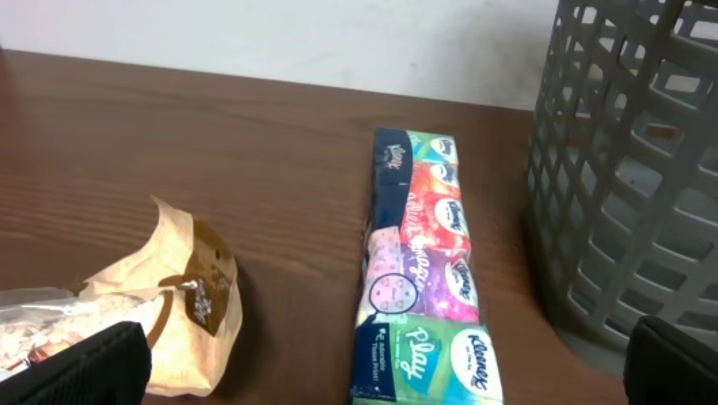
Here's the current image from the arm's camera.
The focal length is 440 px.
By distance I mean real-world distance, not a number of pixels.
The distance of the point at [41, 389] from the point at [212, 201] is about 13.2 inches.
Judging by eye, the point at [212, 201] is 15.3 inches from the camera.
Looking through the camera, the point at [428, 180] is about 13.1 inches away.
